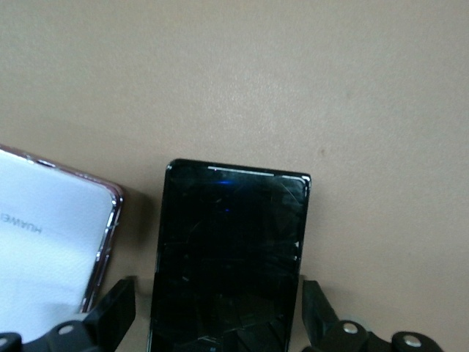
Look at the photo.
Operator: Scanning the gripper left-to-right across the camera view, does it line up with the white phone at pixel (59, 212) after or before crossing where it is now?
A. after B. before
Robot: B. before
Operator: Which direction, left or right, would a camera pan that heads toward the white phone at pixel (59, 212)?
A. left B. right
Robot: A. left
